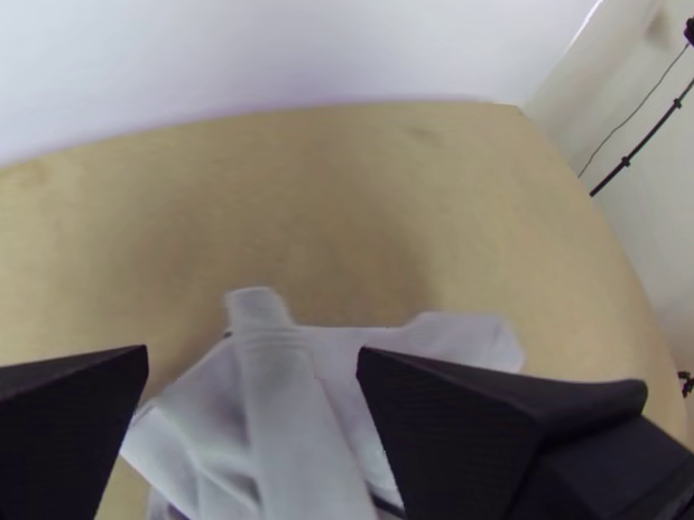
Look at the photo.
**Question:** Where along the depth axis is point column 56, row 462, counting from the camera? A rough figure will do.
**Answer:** 5 centimeters.

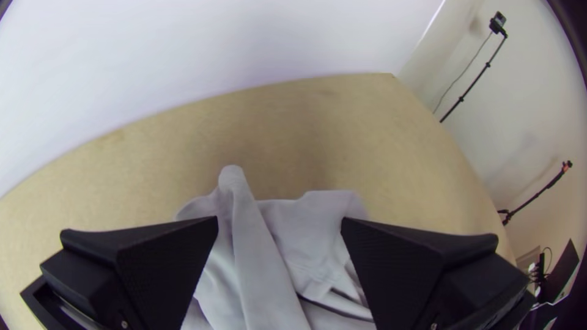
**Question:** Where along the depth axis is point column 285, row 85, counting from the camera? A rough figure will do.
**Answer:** 30 centimeters.

